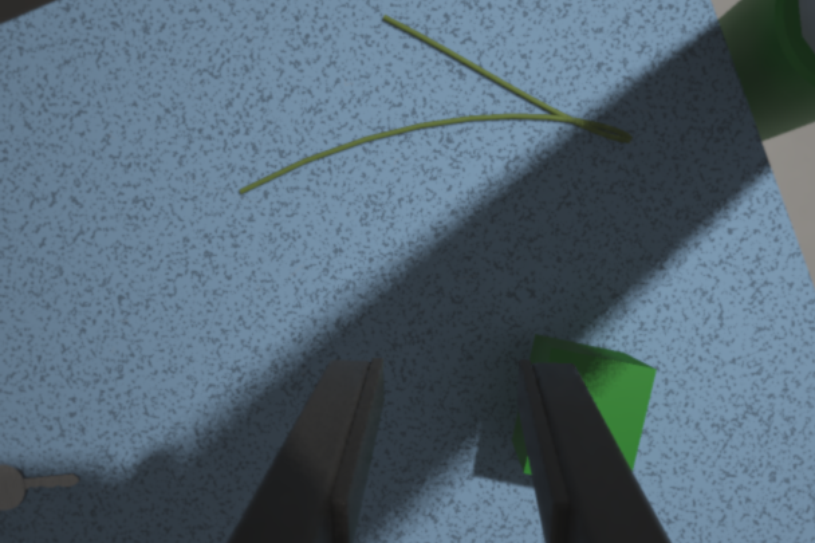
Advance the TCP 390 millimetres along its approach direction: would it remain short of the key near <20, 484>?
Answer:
No
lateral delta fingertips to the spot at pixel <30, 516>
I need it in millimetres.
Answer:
242 millimetres to the left
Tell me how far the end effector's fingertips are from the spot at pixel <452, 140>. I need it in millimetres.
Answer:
About 272 millimetres
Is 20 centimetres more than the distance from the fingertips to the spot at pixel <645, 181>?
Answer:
No
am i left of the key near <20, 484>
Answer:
No
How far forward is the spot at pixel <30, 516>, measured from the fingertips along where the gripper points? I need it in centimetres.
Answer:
About 21.4 centimetres
